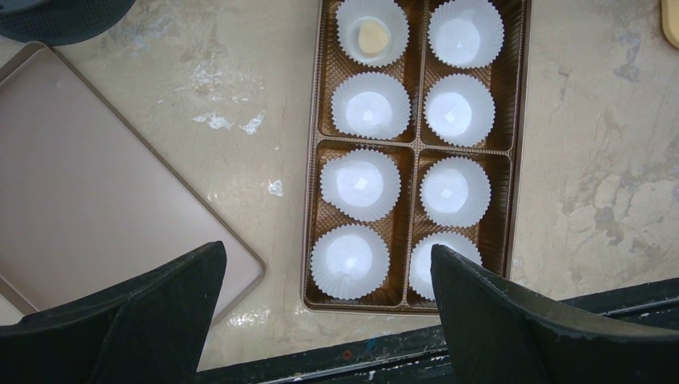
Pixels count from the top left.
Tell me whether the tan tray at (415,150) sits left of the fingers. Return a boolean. false
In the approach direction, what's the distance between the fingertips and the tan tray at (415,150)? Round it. The tan tray at (415,150) is 7 in ahead.
